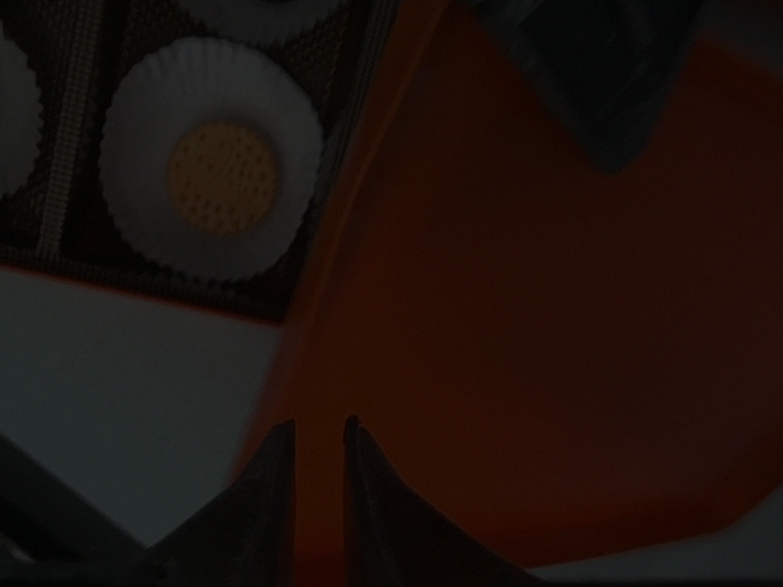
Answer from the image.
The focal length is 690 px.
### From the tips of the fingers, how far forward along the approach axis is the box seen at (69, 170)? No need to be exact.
0.14 m.

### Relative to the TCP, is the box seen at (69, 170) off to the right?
No.

